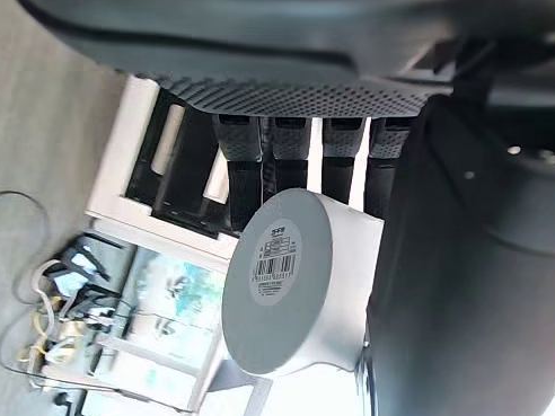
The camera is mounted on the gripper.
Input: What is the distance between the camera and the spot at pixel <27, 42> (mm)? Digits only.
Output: 981
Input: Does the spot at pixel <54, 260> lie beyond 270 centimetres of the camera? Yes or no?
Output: no
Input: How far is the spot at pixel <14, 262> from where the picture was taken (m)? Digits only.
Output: 1.211
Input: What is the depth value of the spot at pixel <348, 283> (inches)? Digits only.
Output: 3.5
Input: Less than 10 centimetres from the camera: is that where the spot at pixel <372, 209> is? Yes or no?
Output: no
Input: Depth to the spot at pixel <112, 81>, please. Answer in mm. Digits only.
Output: 1348
